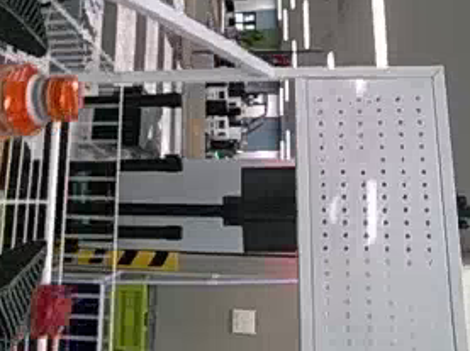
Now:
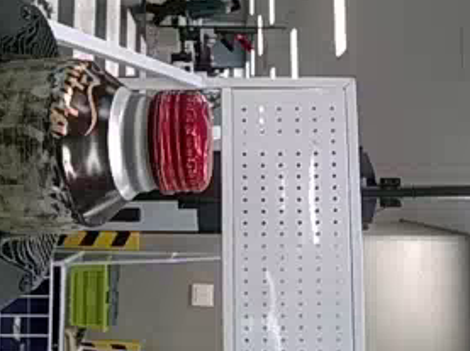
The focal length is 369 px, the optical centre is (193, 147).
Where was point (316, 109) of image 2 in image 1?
[401, 102]
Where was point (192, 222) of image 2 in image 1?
[237, 242]
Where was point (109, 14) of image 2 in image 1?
[148, 40]
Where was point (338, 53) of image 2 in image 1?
hidden
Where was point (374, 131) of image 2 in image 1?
hidden
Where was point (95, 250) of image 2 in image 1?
[133, 269]
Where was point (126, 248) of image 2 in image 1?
[164, 268]
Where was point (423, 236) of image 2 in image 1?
out of view
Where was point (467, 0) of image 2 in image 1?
out of view
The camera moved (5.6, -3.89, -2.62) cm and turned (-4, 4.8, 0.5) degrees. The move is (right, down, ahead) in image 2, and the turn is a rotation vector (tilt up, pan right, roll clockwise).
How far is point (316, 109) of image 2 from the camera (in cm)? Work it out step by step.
Same point in image 1: (401, 102)
Lens distortion: small
With the camera's turn undone = (401, 102) rotated by (4, -4.8, -0.5) degrees = (364, 76)
Shift in x = 364 - 316 = 48 px
Pixels from centre = 364 - 193 = 171 px
Depth = (focal length * move right - pixels from centre * move ahead) / shift = (369 * 5.6 - 171 * (-2.62)) / 48 = (2066.4 - (-448.02)) / 48 = 2514.42 / 48 = 52.4 cm
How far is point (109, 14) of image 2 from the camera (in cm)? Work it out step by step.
Same point in image 1: (148, 40)
Lens distortion: small
With the camera's turn undone = (148, 40) rotated by (4, -4.8, -0.5) degrees = (114, 10)
Shift in x = 114 - 109 = 5 px, too small to triangulate
Depth by eye: about 434.9 cm
